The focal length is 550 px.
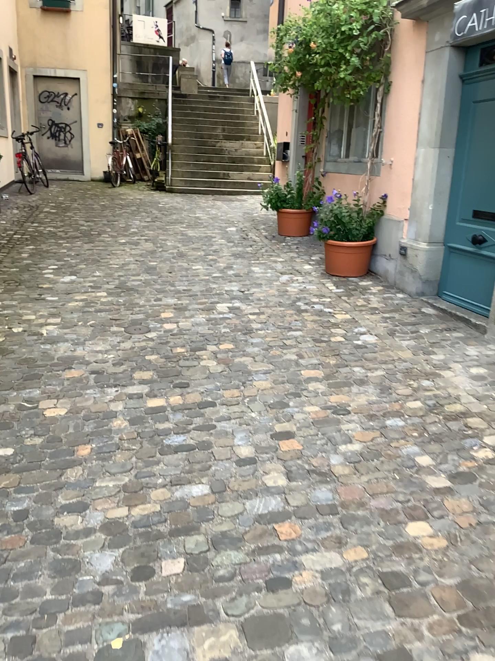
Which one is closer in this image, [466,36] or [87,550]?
[87,550]

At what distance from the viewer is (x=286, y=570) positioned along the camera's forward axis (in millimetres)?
1899

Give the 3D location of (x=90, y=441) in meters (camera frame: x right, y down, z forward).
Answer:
(-0.75, 0.57, 2.64)

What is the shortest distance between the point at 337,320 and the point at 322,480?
208 cm

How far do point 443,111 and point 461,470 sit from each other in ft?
11.9

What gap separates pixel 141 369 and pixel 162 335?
1.77 ft

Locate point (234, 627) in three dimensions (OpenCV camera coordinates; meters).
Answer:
(-0.04, 0.93, 1.69)

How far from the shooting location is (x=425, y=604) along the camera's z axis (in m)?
1.75

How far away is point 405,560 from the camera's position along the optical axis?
6.37 ft

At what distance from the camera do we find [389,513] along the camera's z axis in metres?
2.18

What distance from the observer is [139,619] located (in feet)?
5.57

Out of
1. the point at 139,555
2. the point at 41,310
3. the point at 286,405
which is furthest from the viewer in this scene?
the point at 41,310

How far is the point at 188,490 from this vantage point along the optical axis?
231 centimetres

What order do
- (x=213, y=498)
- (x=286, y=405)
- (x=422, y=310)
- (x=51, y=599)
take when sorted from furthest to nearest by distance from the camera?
(x=422, y=310) > (x=286, y=405) > (x=213, y=498) > (x=51, y=599)

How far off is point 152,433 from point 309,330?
1.72 meters

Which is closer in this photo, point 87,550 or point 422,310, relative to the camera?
point 87,550

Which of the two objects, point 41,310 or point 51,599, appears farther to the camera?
point 41,310

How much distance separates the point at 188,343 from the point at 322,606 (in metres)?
2.27

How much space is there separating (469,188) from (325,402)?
2.45 metres

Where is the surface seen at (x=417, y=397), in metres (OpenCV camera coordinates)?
(0.97, 0.42, 3.11)

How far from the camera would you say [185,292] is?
16.0 ft

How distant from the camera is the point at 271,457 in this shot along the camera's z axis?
2549mm

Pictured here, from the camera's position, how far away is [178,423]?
2812 mm
